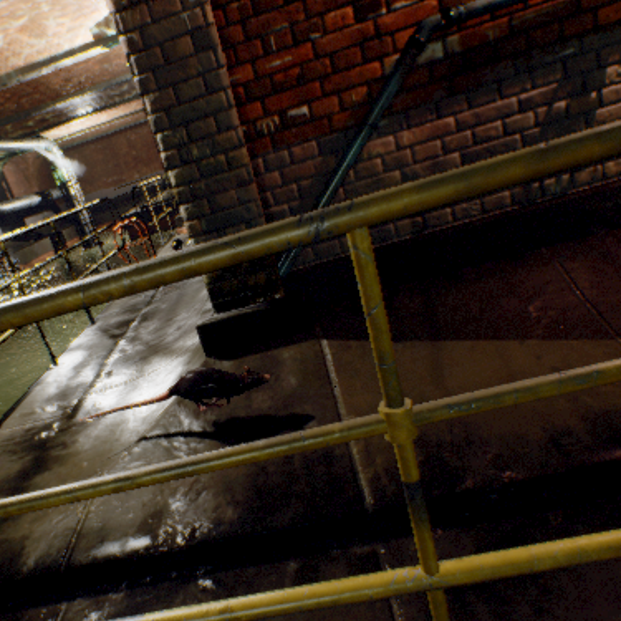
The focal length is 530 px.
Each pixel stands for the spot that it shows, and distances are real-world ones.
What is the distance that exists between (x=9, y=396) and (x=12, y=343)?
130 inches

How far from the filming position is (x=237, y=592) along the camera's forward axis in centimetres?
183

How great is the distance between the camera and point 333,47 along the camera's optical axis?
112 inches

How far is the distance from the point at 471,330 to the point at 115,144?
122ft

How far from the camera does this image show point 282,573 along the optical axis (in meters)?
1.88

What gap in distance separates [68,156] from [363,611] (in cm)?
3930

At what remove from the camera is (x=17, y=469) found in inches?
121

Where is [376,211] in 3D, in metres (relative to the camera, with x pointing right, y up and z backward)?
(0.09, 0.15, -0.84)

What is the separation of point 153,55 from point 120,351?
8.68 ft

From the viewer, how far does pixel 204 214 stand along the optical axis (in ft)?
9.30

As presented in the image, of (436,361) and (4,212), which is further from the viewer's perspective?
(4,212)

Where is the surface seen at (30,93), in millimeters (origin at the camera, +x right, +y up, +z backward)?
(-8428, 6503, -15248)

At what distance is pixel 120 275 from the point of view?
2.75 feet

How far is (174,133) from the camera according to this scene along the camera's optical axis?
8.85ft

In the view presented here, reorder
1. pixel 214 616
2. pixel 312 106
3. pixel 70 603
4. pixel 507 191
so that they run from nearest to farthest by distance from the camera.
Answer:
pixel 214 616, pixel 70 603, pixel 312 106, pixel 507 191

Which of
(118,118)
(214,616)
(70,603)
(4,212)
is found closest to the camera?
(214,616)

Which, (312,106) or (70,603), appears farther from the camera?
(312,106)

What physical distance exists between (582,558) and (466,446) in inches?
43.8

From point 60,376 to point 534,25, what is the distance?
4278mm

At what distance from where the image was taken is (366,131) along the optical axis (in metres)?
2.88

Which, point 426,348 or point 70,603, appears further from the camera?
point 426,348

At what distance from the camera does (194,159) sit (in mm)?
2746

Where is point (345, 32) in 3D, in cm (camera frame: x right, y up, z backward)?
(15, 138, -282)
